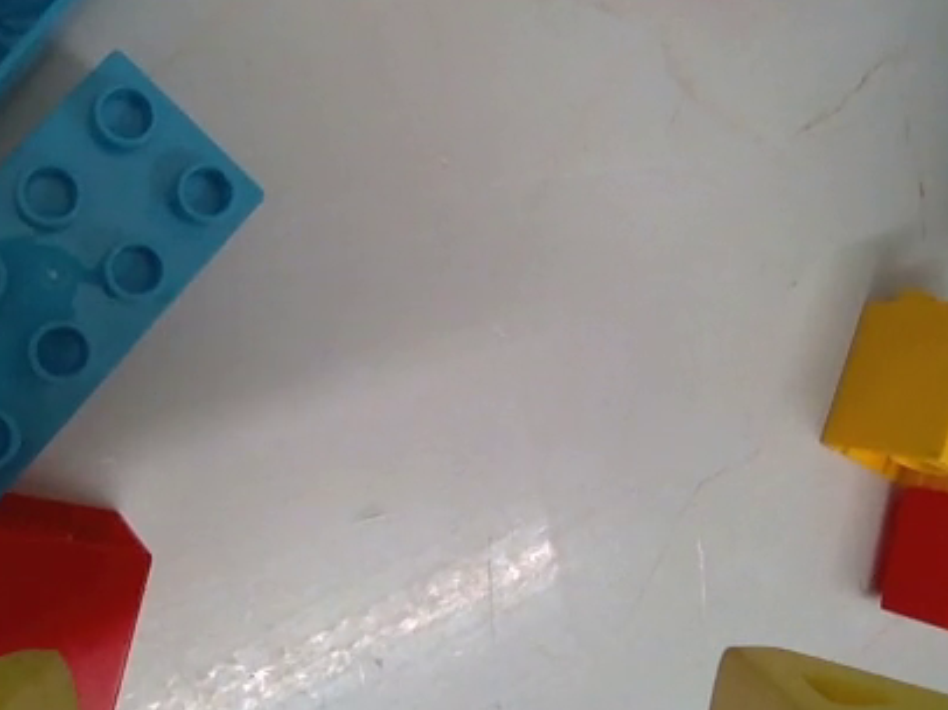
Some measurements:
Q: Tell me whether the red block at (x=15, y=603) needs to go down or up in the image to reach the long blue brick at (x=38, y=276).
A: up
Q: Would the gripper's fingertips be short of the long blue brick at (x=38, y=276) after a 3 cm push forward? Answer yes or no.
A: yes
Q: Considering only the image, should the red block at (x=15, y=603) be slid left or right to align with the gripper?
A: right
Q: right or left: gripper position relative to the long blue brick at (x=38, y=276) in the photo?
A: right
